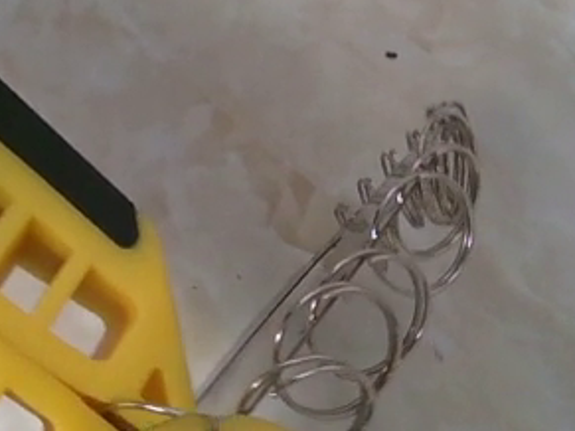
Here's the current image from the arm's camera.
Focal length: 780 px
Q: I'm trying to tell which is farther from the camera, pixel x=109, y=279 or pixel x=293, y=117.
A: Pixel x=293, y=117
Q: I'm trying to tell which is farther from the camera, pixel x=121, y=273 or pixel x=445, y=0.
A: Pixel x=445, y=0
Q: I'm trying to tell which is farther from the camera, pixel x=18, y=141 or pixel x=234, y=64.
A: Pixel x=234, y=64
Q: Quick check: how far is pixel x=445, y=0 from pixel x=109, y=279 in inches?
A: ~8.4 inches
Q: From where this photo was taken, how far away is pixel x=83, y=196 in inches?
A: ~4.1 inches
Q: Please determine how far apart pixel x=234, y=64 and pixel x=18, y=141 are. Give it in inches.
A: ~7.2 inches
